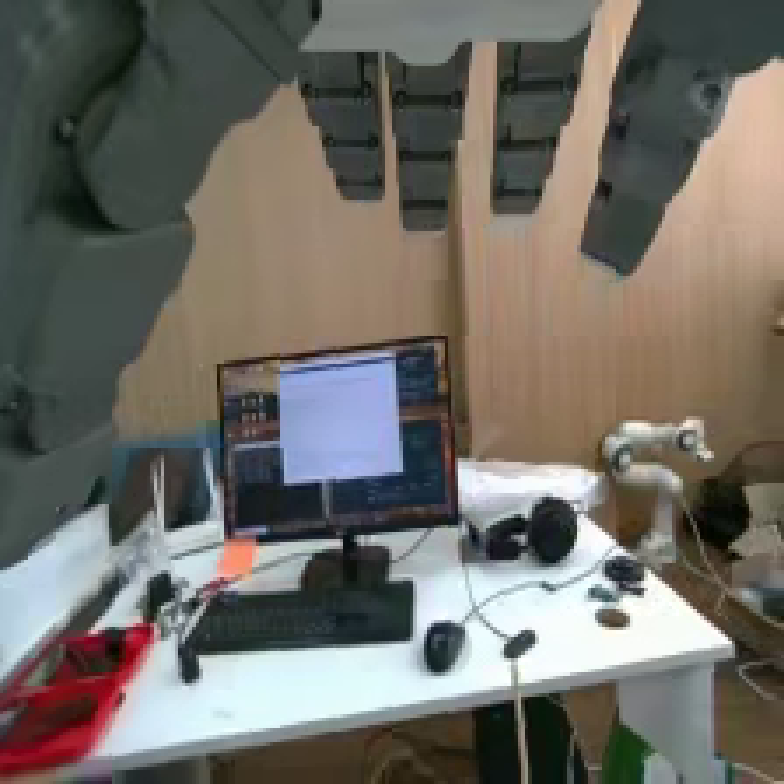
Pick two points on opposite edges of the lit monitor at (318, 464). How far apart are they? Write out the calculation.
Actual size ≈ 52.6 cm
Edges: (225, 471), (452, 456)
Size in the image = √((452 - 225)² + (471 - 456)²) = 227 px
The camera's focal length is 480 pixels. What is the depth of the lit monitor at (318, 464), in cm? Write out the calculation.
Depth = focal length × actual size / size in the image = 480 × 52.6 / 227 = 111.2 cm
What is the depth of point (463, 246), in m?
2.554
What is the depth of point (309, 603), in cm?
99.0
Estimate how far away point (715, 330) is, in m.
2.758
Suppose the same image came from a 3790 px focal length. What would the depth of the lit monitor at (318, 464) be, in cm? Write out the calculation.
Depth = focal length × actual size / size in the image = 3790 × 52.6 / 227 = 878.2 cm
